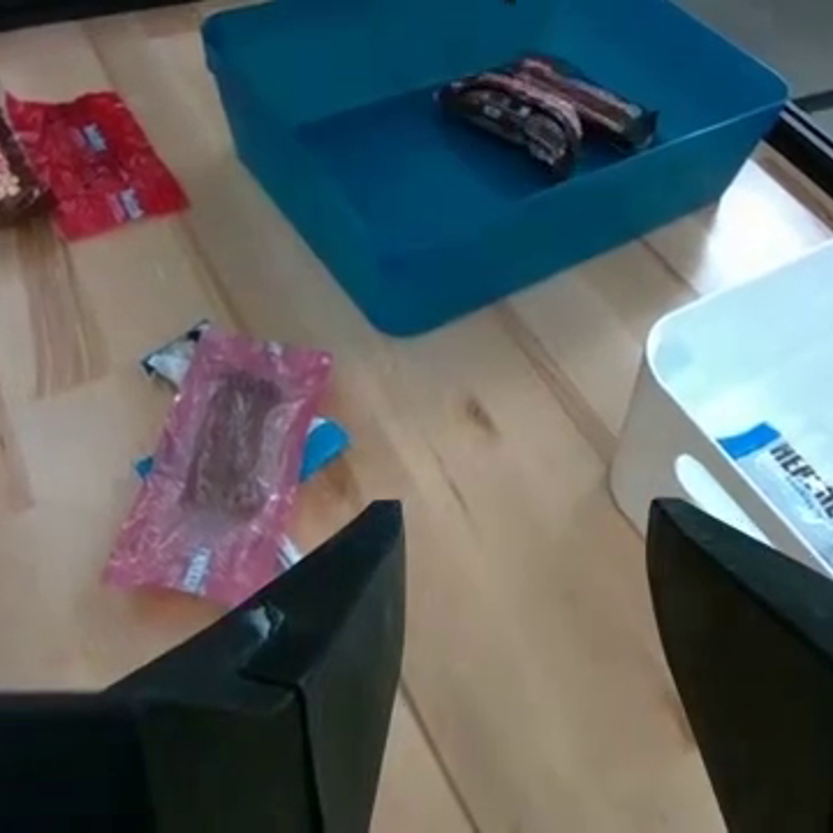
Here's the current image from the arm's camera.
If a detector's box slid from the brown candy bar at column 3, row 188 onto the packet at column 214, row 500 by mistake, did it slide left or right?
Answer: right
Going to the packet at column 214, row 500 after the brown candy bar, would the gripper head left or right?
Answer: right
